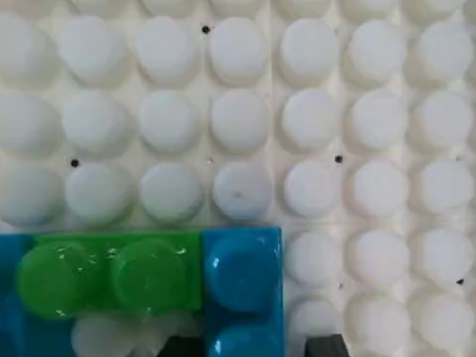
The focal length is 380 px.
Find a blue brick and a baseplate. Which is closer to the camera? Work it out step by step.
Blue brick: at (243, 337), depth ≈ 13.2 cm
Baseplate: at (387, 139), depth ≈ 17.5 cm
Compare the depths: 13.2 < 17.5
Closer: blue brick
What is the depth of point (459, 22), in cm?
18.5
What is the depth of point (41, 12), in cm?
16.5
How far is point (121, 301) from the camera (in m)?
0.130
